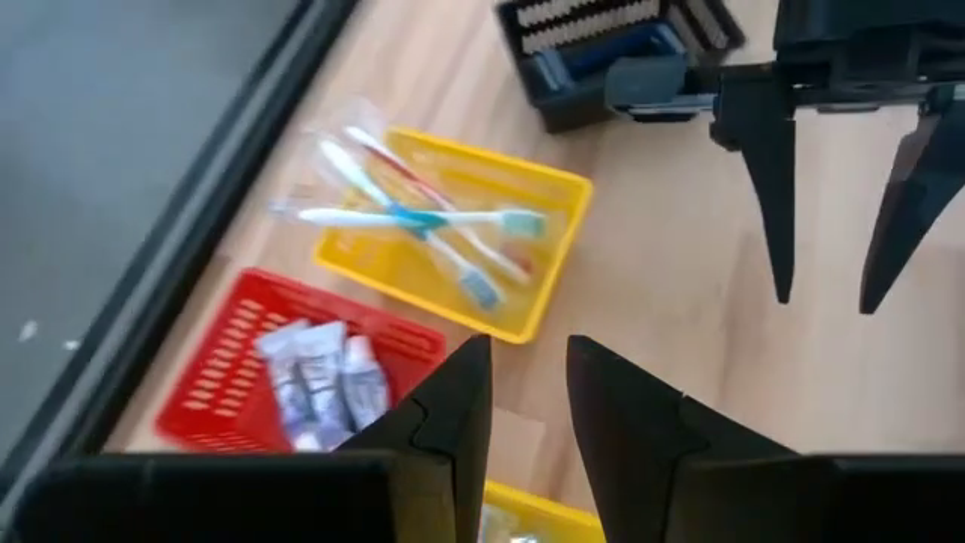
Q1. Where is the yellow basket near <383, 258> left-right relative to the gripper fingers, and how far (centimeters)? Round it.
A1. 9 cm to the left

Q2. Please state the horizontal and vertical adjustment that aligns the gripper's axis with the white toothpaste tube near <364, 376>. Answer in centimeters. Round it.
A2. 9 cm to the left, then 11 cm down

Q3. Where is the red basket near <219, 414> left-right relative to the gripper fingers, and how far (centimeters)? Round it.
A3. 19 cm to the left

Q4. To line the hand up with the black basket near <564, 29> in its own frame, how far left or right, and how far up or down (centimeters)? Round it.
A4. 5 cm to the right, then 11 cm up

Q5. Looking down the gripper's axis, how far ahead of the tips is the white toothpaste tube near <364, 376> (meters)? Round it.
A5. 0.18 m

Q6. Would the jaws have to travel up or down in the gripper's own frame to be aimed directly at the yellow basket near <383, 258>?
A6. down

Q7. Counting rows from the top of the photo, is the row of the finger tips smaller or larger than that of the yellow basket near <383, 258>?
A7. larger

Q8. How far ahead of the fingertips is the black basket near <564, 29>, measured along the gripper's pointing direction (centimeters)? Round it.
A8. 36 cm

